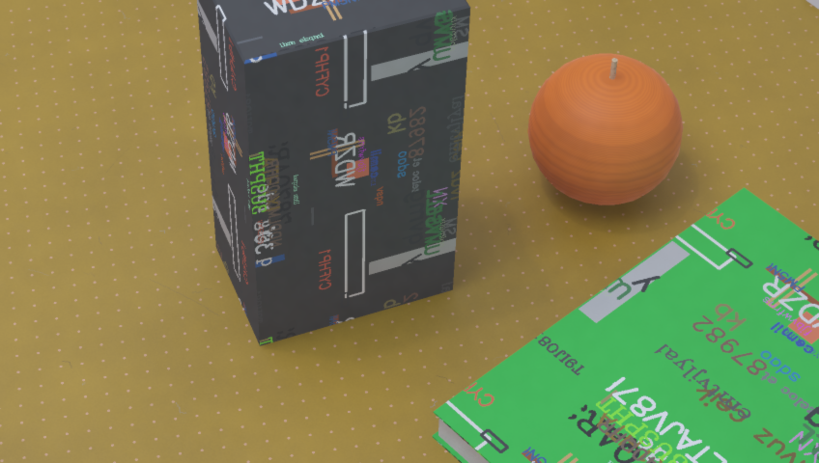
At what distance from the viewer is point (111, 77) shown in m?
0.90

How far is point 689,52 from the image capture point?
3.007 feet

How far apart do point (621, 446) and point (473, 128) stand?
199 millimetres

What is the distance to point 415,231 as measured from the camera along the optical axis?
772mm

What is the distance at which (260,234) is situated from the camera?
0.74 metres

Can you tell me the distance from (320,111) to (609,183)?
6.47 inches

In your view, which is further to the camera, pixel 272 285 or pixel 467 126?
pixel 467 126

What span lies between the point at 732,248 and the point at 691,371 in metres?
0.07

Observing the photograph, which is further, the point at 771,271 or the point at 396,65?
the point at 771,271

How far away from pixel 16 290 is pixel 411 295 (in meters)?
0.17

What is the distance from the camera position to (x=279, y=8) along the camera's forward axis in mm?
688

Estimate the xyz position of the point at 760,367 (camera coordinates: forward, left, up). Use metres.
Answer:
(0.765, -0.142, -0.055)

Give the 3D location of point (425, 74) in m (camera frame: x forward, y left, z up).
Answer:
(0.709, -0.006, 0.059)

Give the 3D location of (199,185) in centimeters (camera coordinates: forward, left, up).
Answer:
(84.9, 9.4, 2.1)

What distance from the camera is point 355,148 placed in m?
0.72

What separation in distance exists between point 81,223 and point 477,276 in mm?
175

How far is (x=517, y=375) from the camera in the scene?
2.491ft

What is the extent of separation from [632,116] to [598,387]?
0.401 feet

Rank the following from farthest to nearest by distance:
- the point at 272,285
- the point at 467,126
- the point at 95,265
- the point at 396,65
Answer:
the point at 467,126, the point at 95,265, the point at 272,285, the point at 396,65

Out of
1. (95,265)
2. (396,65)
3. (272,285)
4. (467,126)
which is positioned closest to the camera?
(396,65)

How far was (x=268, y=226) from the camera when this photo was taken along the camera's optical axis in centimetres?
73.6

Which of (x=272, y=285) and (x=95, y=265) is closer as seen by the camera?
(x=272, y=285)

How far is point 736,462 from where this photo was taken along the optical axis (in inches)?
28.87
